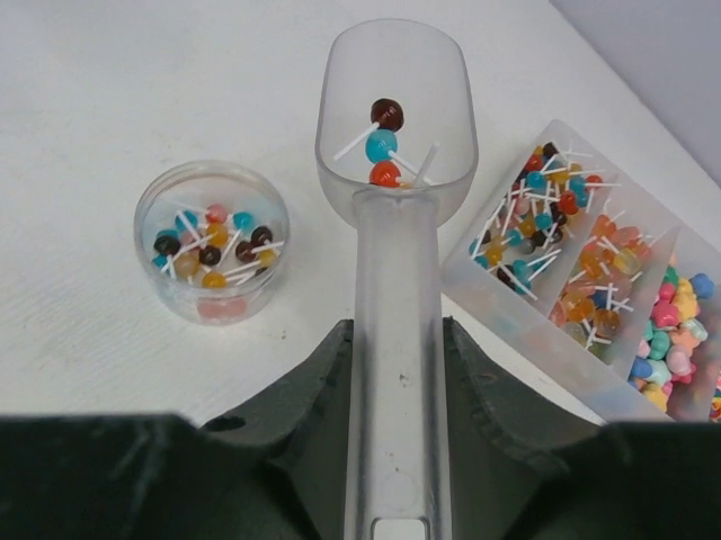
Can you tell how far pixel x=90, y=81 is from the camera, in inches? -> 14.1
Between pixel x=157, y=128 and pixel x=309, y=73, how far is it, in inches? -> 5.2
Going by depth from the camera, is pixel x=309, y=73 the nearer one relative to pixel x=408, y=146? True or false? -> false
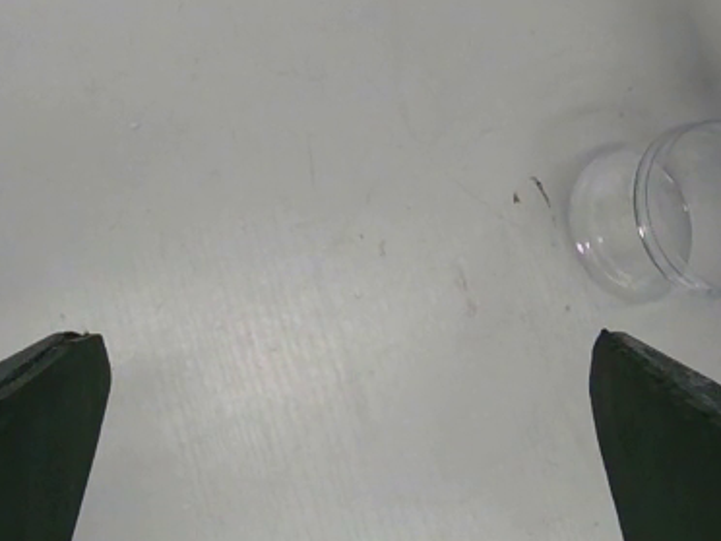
Can you tell how far pixel x=260, y=254 is from the camera, in inches? -> 14.4
Between pixel x=642, y=394 and pixel x=611, y=431, how far is it, in inches? -> 0.7
Going by depth from the camera, is pixel x=74, y=423 the nearer one relative to pixel x=692, y=26? True or false? -> true
